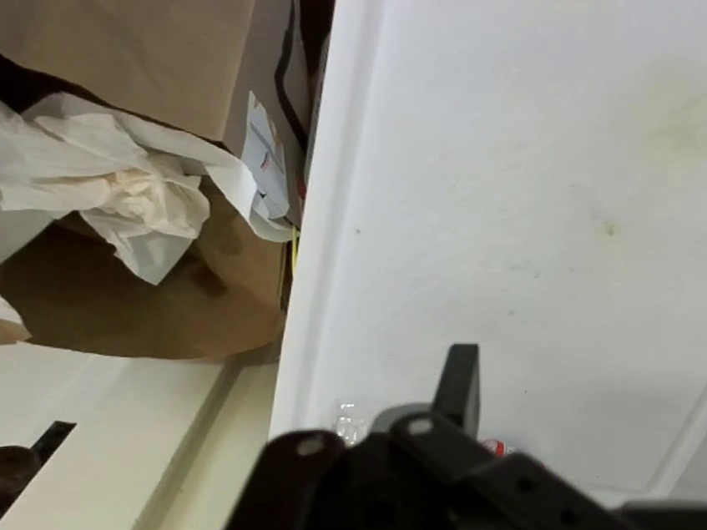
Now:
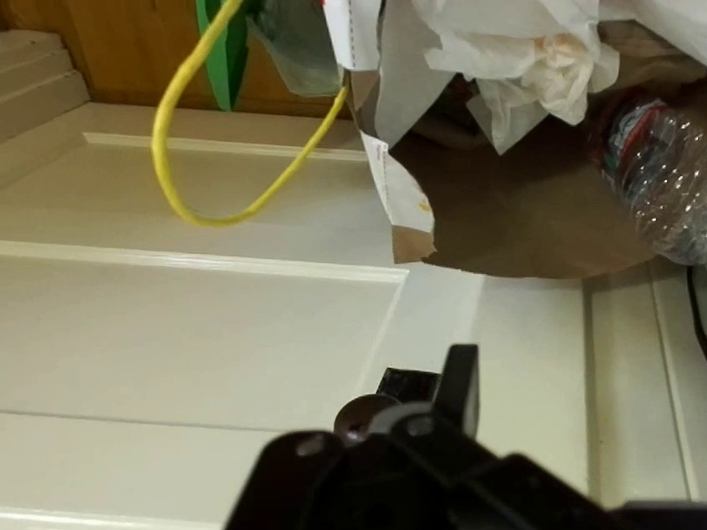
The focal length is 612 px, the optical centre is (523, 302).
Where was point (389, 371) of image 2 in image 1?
[56, 423]
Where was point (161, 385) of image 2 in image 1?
out of view
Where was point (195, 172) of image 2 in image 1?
out of view
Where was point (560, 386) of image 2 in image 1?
[157, 446]
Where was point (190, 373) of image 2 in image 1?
out of view
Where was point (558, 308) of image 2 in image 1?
[193, 380]
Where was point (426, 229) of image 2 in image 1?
[15, 322]
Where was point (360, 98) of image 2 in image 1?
out of view
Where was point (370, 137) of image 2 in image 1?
out of view
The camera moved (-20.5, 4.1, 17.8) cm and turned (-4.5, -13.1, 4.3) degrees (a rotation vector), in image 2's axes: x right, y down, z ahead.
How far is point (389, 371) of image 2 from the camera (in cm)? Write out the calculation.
Same point in image 1: (56, 423)
Lens distortion: small
With the camera's turn undone = (56, 423) rotated by (4.5, 13.1, -4.3) degrees = (258, 387)
Shift in x = 258 - 389 = -131 px
Pixels from centre = 258 - 523 = -265 px
Depth = (focal length * move right - pixels from centre * move ahead) / shift = (612 * (-20.5) - (-265) * 17.8) / (-131) = (-12546 - (-4717)) / (-131) = -7829 / (-131) = 59.8 cm
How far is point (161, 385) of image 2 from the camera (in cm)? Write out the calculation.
Same point in image 1: out of view, so can't triangulate
Depth ≈ 59.3 cm
